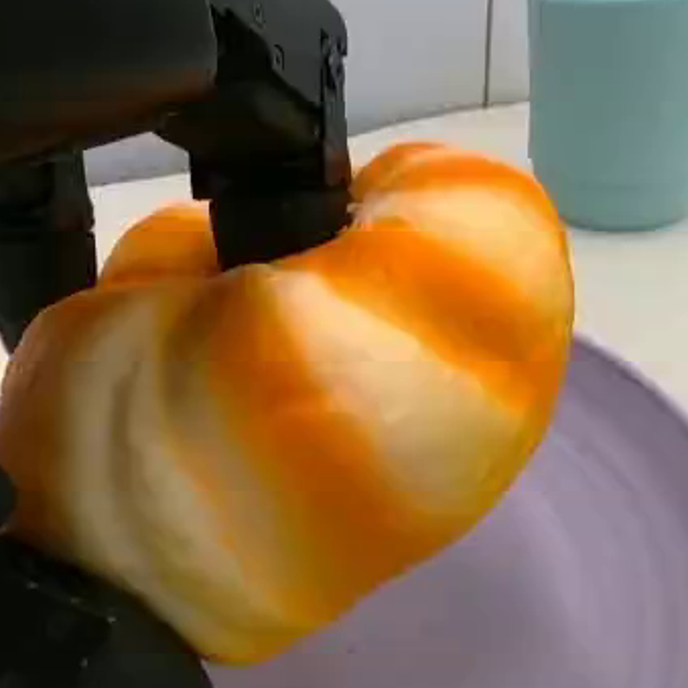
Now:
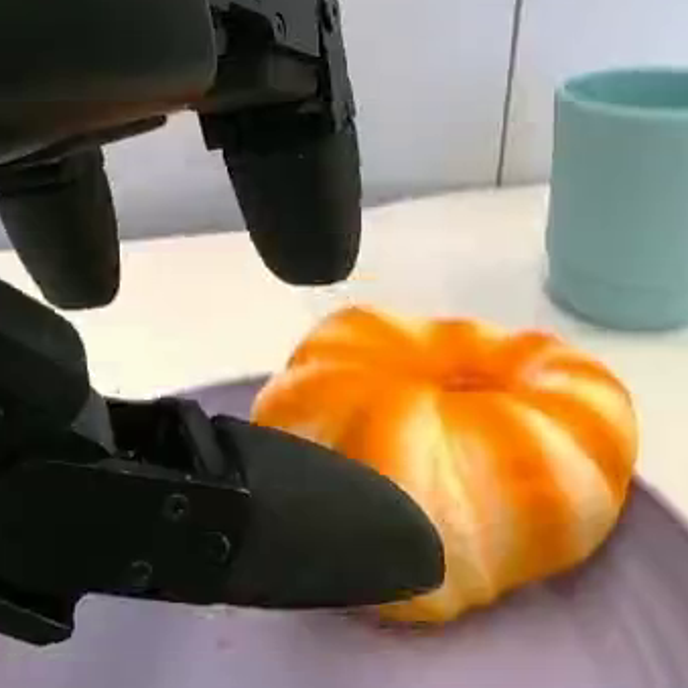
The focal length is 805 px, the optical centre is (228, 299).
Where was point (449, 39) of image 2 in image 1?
out of view
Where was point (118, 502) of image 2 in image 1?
moved
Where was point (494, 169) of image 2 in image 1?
[480, 90]
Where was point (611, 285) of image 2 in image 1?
[595, 184]
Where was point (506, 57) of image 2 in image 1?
out of view
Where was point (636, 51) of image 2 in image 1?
out of view
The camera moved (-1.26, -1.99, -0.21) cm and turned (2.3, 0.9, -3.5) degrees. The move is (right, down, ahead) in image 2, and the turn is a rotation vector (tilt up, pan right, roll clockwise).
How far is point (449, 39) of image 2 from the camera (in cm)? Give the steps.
Same point in image 1: out of view, so can't triangulate
Depth ≈ 45.2 cm
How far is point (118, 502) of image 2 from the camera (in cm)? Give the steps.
Same point in image 1: it moved, so can't triangulate
Depth ≈ 9.7 cm
